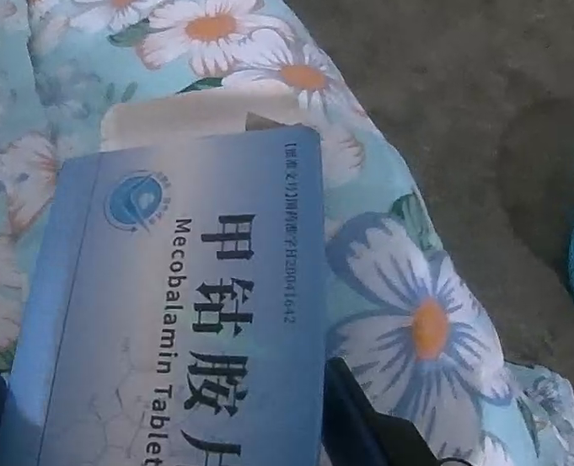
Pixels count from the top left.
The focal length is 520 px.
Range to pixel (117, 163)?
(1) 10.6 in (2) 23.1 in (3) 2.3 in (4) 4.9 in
(4)
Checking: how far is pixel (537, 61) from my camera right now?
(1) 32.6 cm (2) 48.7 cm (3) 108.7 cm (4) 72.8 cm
(4)
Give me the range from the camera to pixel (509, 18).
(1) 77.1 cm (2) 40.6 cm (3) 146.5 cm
(1)
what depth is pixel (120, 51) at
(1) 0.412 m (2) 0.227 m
(2)
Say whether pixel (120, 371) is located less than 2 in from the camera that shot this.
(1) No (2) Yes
(1)
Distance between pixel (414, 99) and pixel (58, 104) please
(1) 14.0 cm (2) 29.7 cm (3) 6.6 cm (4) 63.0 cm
(4)
